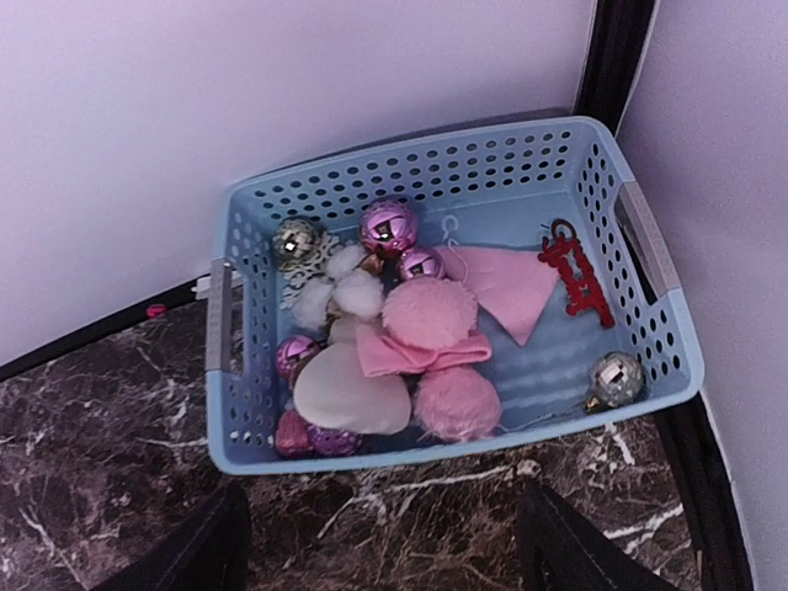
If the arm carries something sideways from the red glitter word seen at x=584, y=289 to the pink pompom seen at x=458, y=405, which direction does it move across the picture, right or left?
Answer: Left.
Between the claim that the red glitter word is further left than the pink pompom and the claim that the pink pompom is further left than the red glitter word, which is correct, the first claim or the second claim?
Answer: The second claim.
